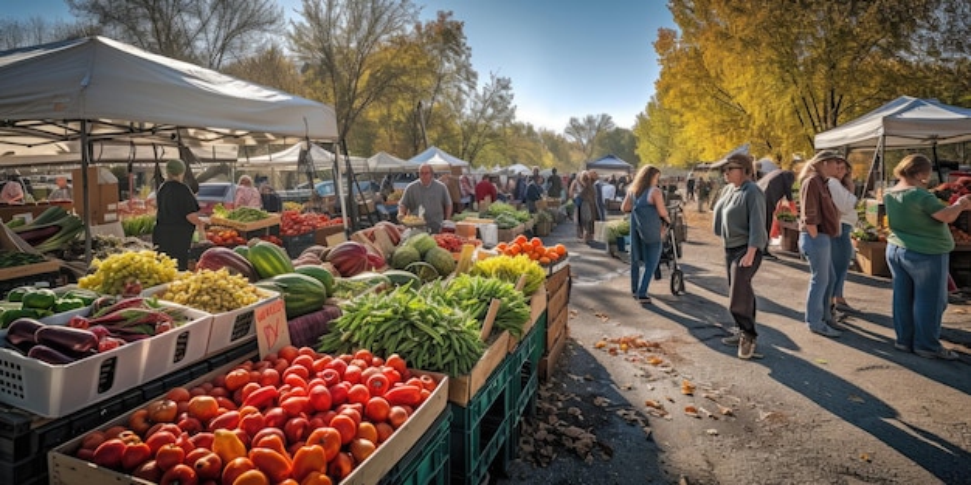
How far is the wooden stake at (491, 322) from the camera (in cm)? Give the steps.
Endpoints: (497, 298), (482, 341)
True size ~ 29.3 cm
Size in pixels = sqrt((497 - 482)**2 + (341 - 298)**2) = 46 px
Focal length ~ 510 px
Depth = focal length * true size / size in pixels = 510 * 29.3 / 46 = 324.8 cm
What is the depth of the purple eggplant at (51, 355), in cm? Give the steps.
Endpoints: (30, 348), (71, 362)
True size ~ 17.6 cm
Size in pixels = sqrt((71 - 30)**2 + (362 - 348)**2) = 43 px
Depth = focal length * true size / size in pixels = 510 * 17.6 / 43 = 208.7 cm
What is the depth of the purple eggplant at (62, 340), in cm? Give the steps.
Endpoints: (34, 335), (98, 346)
True size ~ 27.2 cm
Size in pixels = sqrt((98 - 34)**2 + (346 - 335)**2) = 65 px
Depth = focal length * true size / size in pixels = 510 * 27.2 / 65 = 213.4 cm
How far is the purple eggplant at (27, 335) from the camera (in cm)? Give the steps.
Endpoints: (9, 325), (45, 325)
True size ~ 15.7 cm
Size in pixels = 45 - 9 = 36 px
Depth = focal length * true size / size in pixels = 510 * 15.7 / 36 = 222.4 cm
